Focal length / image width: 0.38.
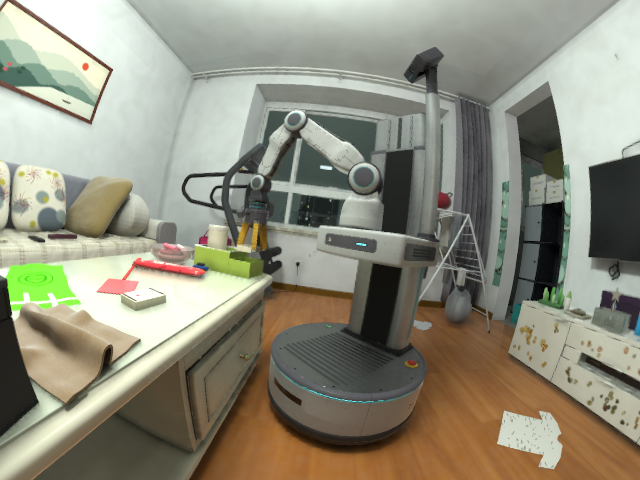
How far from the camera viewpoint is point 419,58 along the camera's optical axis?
2.052 feet

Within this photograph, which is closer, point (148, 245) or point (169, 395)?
point (169, 395)

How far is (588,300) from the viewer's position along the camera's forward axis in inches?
34.89

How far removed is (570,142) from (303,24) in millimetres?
2550

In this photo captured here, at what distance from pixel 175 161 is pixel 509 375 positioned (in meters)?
3.745

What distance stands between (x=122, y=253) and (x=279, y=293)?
153.4cm

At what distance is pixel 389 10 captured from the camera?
52.24 inches

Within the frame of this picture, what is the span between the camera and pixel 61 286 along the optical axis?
32.6 centimetres

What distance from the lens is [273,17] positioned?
155.6 centimetres

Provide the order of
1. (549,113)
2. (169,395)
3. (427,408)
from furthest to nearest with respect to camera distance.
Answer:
(549,113) > (427,408) > (169,395)

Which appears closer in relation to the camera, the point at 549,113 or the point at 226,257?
the point at 226,257

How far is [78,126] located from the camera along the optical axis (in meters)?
1.121

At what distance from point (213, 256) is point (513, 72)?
3.054 m

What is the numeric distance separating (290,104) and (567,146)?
10.500 ft

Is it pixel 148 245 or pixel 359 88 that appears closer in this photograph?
pixel 148 245

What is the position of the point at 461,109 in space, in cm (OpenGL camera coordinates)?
(169.0, 155.9, -227.9)

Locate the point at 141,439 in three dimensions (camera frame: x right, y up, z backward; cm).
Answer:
(-43.8, -48.9, -33.5)

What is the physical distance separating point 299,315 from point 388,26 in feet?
8.607

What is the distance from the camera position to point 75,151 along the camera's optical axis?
1.169 metres

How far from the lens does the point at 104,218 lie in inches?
41.11

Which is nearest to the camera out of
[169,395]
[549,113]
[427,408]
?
[169,395]

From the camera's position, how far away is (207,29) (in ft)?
5.385

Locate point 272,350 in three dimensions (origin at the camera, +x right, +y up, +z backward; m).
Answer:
(-0.157, -0.365, -0.739)
